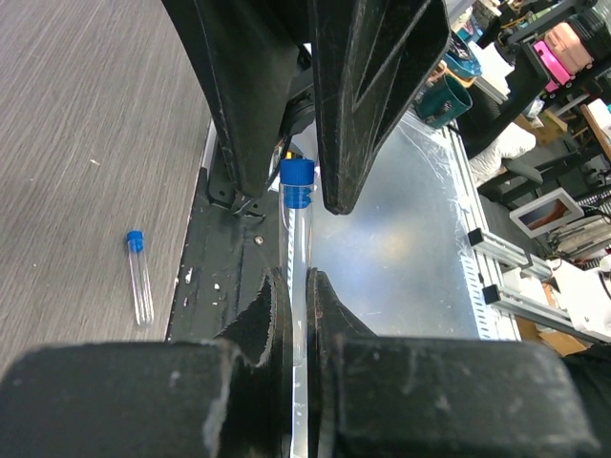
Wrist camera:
Give me the depth of point (x=21, y=186). Tell me briefly.
It's roughly 11.9 in from the lens.
Need the camera-distance difference: point (x=594, y=203) minus point (x=52, y=241). Tell me briefly.
Close to 109.3 in.
Distance to point (x=494, y=124) exceeds distance to point (x=144, y=105) by how much? Tell me briefly.
Estimated 43.0 in.
How far away does point (x=300, y=237) sit from the point where this was shot? Tell me briefly.
5.4 in.
Could you check if point (x=34, y=320) is closer to the camera than 6 in? True or false?
False
For the log: distance between point (x=594, y=203) and point (x=21, y=186)? Tell me briefly.
Roughly 150.3 in in a straight line.
Point (x=300, y=237) is how far from point (x=52, y=241)? Tell me briefly.
10.1 in or so.
